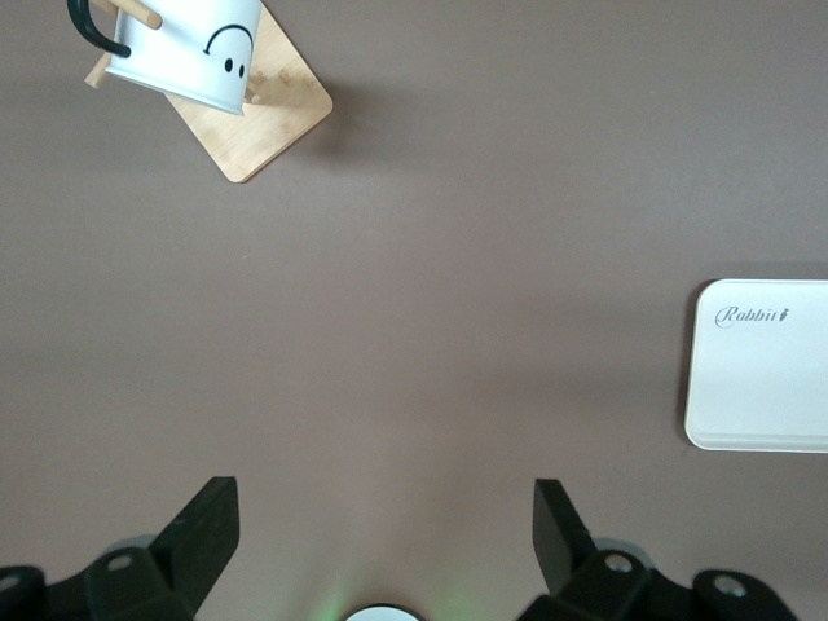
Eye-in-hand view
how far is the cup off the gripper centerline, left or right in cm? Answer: left: 13.4
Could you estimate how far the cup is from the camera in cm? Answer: 32.5
